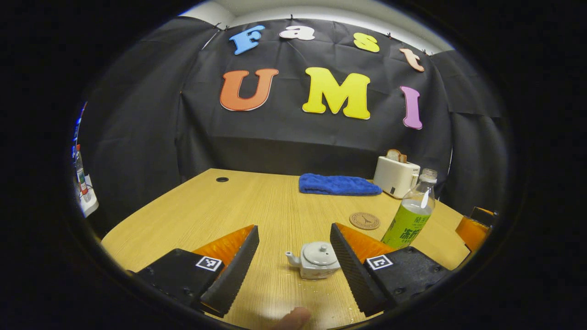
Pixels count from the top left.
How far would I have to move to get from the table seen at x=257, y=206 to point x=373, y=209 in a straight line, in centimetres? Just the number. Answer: 34.5
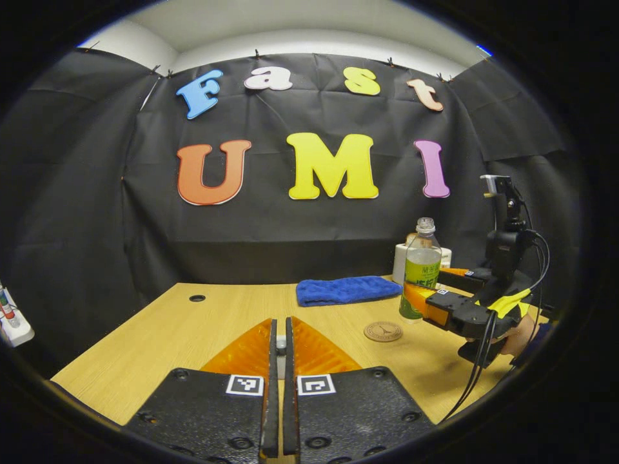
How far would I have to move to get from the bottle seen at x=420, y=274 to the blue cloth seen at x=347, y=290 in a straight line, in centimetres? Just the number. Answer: 34.2
